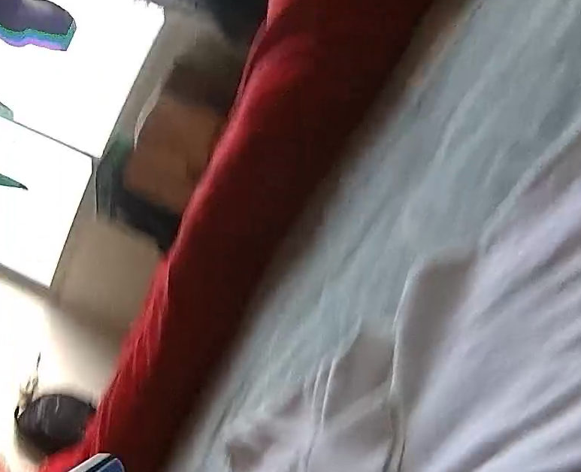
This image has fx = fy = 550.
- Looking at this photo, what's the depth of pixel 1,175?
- 2.23 metres
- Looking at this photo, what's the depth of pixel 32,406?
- 1.95 metres
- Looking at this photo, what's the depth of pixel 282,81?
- 0.55 metres
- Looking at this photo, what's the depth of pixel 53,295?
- 2.79 metres
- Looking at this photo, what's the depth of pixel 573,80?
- 0.20 metres
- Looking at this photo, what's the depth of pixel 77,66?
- 2.32 metres
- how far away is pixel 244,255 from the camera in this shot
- 0.61 metres
